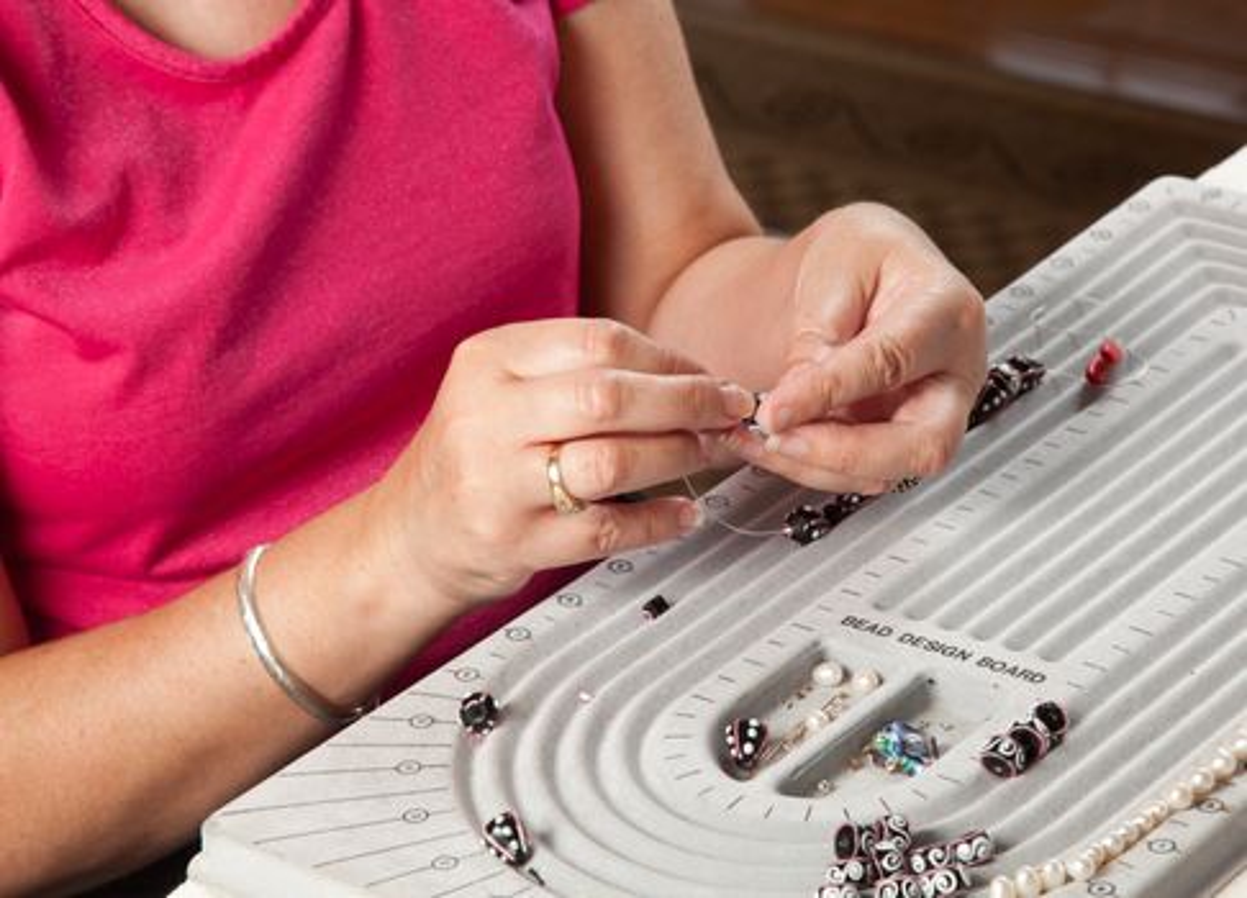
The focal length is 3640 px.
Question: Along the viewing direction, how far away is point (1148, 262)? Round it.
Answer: 1.4 m

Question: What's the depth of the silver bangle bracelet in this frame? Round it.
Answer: 1.3 m

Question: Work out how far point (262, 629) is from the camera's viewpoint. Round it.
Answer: 1.3 m

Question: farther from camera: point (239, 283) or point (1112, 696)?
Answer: Point (239, 283)

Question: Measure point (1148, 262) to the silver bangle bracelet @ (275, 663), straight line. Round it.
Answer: 0.4 m

